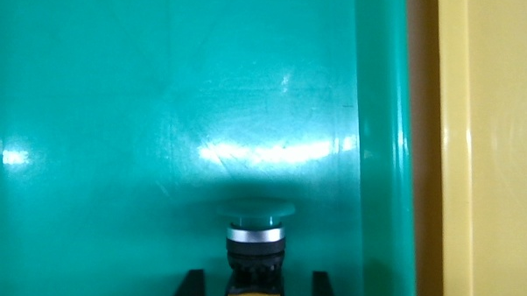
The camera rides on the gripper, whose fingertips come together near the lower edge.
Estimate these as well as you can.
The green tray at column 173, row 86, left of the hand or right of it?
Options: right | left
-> left
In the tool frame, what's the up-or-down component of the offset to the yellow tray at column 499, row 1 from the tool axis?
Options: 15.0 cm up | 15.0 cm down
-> 15.0 cm up
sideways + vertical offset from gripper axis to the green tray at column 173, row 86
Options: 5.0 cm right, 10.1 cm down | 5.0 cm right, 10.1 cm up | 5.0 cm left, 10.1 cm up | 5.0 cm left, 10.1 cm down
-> 5.0 cm left, 10.1 cm up
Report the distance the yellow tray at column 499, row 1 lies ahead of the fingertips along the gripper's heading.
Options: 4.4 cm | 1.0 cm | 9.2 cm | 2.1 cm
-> 4.4 cm
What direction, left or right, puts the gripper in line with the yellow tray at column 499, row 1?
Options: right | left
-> right
